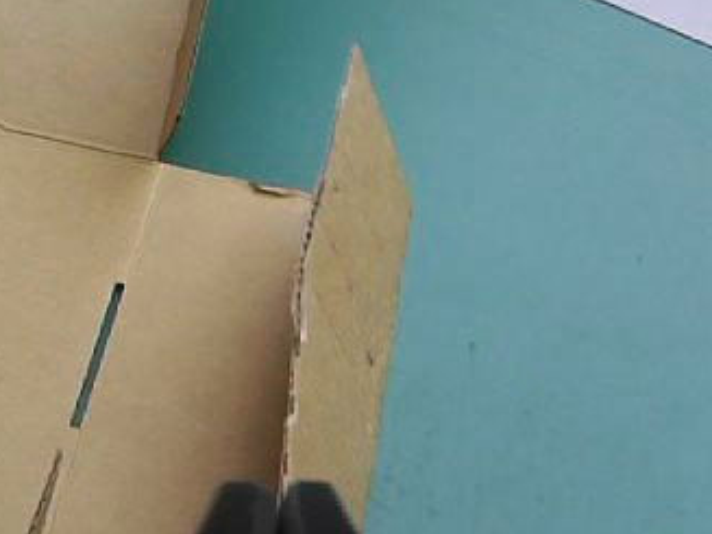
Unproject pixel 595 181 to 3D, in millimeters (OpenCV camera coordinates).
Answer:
(102, -37, 476)

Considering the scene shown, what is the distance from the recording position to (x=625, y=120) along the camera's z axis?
0.50 metres

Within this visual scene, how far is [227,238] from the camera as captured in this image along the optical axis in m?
0.42

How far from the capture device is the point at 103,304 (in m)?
0.39

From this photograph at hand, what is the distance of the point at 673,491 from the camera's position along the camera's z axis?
40.1 centimetres

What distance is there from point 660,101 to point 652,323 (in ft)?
0.40

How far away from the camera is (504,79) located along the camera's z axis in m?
0.50

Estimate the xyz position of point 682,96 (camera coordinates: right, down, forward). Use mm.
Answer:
(150, -78, 515)

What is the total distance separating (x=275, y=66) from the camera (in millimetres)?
478

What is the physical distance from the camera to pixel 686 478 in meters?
0.41

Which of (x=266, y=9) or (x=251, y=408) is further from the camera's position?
(x=266, y=9)

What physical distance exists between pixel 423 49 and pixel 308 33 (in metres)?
0.05

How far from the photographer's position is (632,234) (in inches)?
18.26

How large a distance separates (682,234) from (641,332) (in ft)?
0.18

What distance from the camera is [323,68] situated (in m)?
0.48

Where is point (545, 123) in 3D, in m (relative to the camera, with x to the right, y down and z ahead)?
(0.084, -0.064, 0.489)

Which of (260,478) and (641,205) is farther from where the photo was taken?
(641,205)

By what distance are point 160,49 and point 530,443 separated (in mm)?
217

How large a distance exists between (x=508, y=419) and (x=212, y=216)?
13.8 centimetres

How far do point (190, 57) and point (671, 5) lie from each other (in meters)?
0.25

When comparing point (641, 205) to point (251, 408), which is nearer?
point (251, 408)
